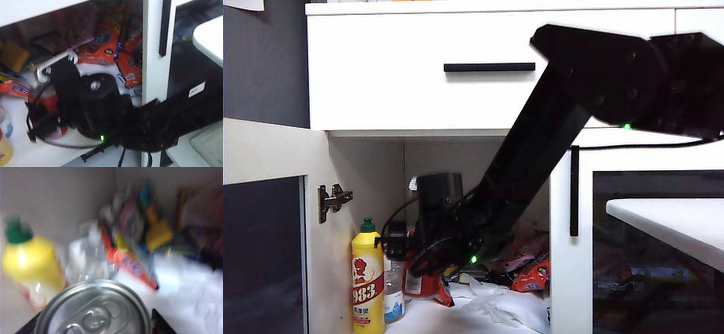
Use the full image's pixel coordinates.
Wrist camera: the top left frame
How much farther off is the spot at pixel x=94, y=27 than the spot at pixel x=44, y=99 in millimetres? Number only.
388

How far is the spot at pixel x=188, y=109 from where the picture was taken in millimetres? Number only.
366

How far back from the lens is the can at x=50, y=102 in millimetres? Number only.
509

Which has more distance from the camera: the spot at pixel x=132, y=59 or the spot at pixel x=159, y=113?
spot at pixel x=132, y=59

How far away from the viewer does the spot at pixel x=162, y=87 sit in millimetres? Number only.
712

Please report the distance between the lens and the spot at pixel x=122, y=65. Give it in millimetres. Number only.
872

